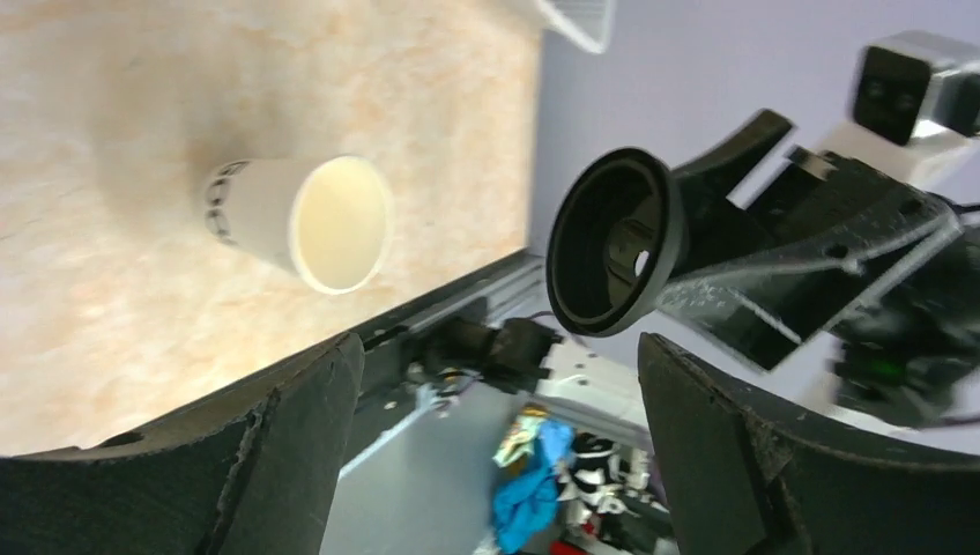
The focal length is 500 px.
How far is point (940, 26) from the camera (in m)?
0.589
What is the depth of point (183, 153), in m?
0.325
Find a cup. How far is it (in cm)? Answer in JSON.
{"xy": [297, 211], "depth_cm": 28.2}
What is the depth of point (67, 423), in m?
0.297
